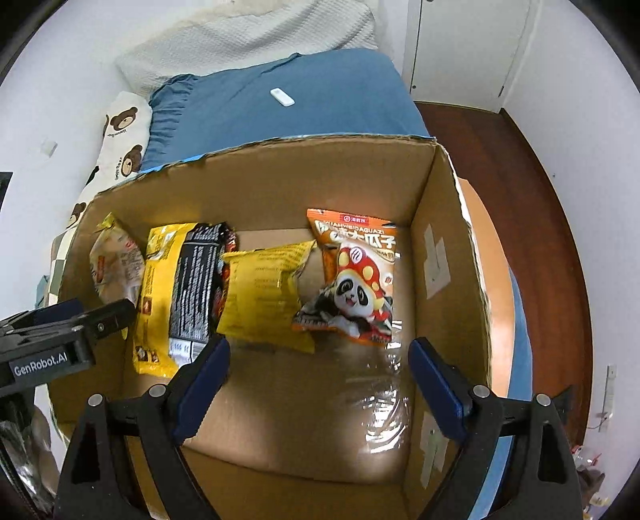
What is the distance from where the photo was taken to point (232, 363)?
0.657 feet

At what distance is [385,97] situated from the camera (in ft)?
2.456

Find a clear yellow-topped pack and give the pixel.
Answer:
(116, 260)

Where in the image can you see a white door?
(460, 40)

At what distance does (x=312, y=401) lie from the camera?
181mm

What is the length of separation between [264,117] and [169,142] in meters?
0.444

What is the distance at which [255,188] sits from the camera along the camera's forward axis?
17.8 centimetres

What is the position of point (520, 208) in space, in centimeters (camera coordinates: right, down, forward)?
(117.4, -36.4, 103.3)

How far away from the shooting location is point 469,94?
3.875ft

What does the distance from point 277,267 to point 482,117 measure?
2005 millimetres

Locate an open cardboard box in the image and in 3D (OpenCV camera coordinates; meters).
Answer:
(444,248), at (0.076, -0.014, 0.134)

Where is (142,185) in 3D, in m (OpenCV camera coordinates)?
(-0.151, -0.074, 0.165)

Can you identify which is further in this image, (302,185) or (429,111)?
(429,111)

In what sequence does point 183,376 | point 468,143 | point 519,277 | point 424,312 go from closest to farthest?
point 183,376 → point 424,312 → point 519,277 → point 468,143

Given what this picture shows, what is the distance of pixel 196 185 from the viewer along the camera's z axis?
172mm

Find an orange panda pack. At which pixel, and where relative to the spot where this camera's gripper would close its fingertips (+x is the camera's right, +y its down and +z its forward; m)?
(356, 276), offset (0.026, -0.033, 0.043)

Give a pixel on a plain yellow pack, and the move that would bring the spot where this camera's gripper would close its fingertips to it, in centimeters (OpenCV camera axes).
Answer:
(264,296), offset (-3.8, -1.9, 4.0)

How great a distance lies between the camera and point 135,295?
0.610 feet

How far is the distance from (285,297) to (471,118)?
191.6 centimetres

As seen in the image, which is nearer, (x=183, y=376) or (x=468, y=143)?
(x=183, y=376)

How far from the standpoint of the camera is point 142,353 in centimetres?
19.3

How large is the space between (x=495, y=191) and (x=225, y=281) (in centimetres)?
146.4
